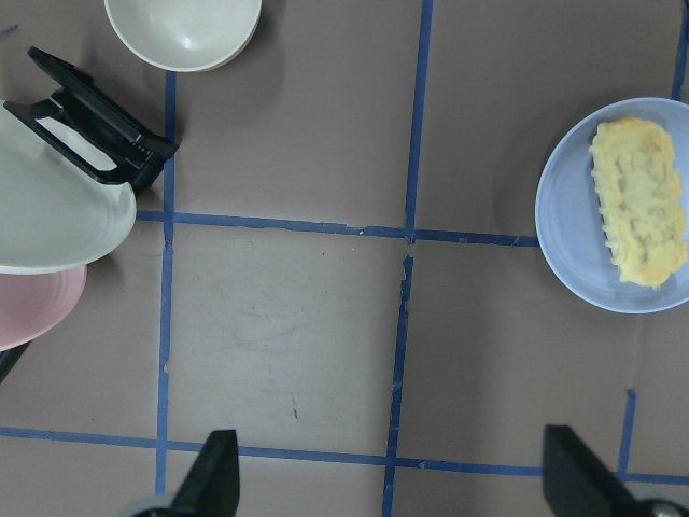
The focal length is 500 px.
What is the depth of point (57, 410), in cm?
52.3
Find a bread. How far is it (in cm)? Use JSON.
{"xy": [637, 180], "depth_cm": 43.6}
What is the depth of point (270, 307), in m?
0.505
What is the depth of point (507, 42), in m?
0.470
